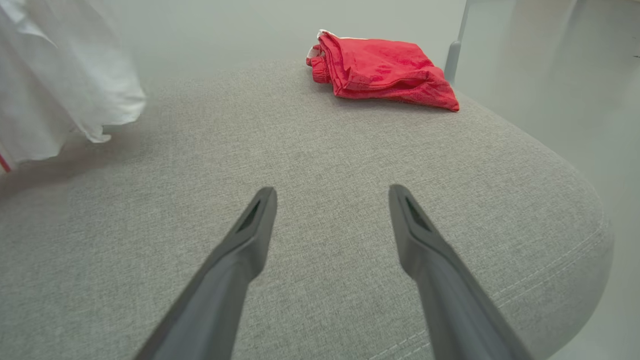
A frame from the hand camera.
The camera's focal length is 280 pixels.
A straight line from point <164, 164> to the cushion at <299, 139> would be 125 millimetres long.
The z-distance from the camera to the cushion at <299, 139> is 276 millimetres.
From the lens, point <164, 164> is about 250 millimetres away.
The 3D distance between point <58, 89> and point <62, 223> comes to 100 millimetres.
Seen from the camera, of point <58, 89> and point <21, 291> the further one is point <58, 89>.
